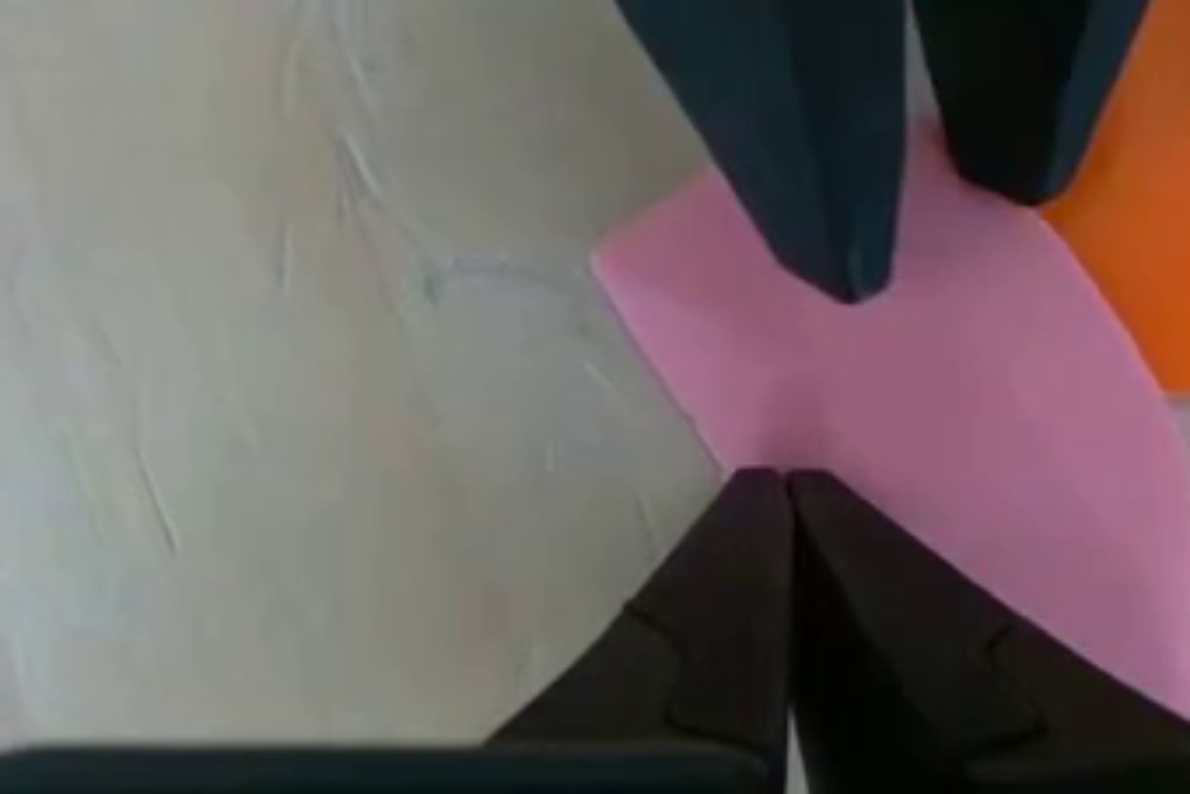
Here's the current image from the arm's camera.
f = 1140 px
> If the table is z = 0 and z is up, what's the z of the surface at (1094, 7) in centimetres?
approximately 2.8 cm
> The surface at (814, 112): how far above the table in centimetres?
approximately 3.8 cm
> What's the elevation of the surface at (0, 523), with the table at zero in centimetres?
approximately 0.0 cm
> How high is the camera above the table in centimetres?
approximately 11.0 cm
